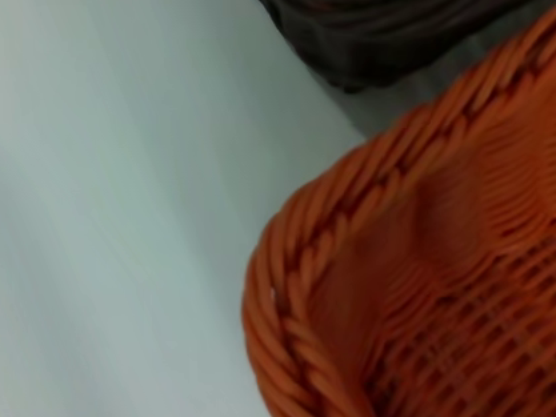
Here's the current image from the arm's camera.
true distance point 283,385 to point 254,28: 159 millimetres
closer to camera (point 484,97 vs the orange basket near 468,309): point 484,97
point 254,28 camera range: 290 millimetres
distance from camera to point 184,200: 269 millimetres
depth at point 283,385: 168 millimetres
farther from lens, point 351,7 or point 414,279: point 414,279
